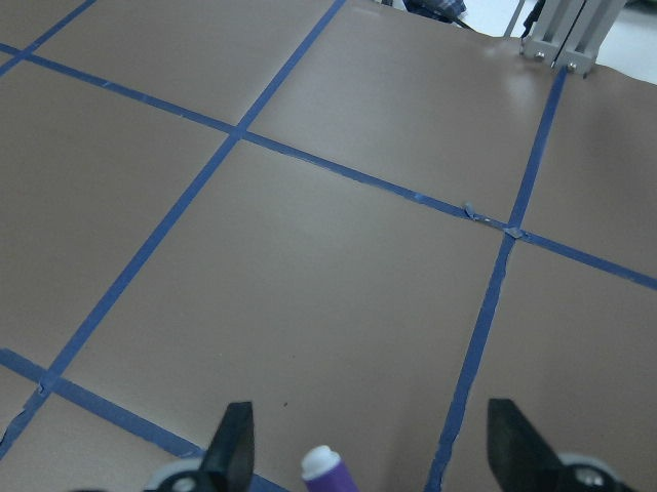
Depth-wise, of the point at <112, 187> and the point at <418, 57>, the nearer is the point at <112, 187>.
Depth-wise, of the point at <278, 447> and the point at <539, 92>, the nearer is the point at <278, 447>.
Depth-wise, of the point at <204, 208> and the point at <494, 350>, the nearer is the point at <494, 350>.
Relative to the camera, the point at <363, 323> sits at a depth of 32 cm.
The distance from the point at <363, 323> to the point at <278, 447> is 9 cm.
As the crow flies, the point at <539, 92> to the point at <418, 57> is 12 cm.
